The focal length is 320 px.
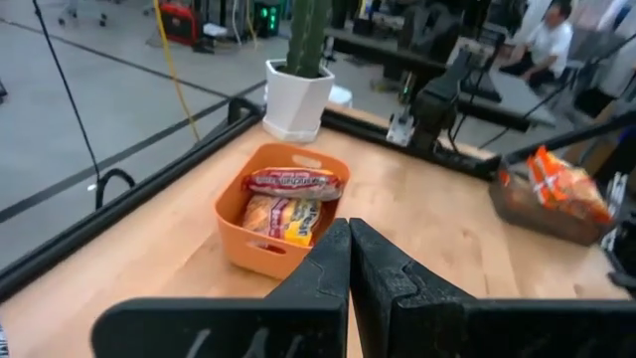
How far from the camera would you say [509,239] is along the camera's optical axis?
1.832ft

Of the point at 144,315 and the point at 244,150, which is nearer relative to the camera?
the point at 144,315

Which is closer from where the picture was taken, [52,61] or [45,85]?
[45,85]

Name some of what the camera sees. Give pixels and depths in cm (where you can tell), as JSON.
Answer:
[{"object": "orange bin", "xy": [260, 252], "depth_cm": 35.8}, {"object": "person", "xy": [546, 40]}]

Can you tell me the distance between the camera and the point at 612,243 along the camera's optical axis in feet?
1.96

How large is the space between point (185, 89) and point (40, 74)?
109.4 centimetres

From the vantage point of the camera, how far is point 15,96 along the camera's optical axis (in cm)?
223.4

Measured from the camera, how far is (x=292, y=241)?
379mm

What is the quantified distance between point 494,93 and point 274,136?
76.5 cm

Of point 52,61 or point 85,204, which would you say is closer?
point 85,204

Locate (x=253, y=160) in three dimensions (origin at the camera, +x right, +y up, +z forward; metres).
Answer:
(-0.097, 0.031, 0.469)

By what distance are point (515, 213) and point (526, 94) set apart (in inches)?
33.21

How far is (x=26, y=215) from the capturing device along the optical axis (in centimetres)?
143.5

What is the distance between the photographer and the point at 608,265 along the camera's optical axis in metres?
0.56

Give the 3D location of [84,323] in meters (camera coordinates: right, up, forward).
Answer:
(-0.227, -0.136, 0.306)

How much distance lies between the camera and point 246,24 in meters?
4.63

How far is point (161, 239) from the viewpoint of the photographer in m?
0.41

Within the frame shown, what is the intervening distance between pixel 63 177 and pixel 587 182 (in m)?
2.15
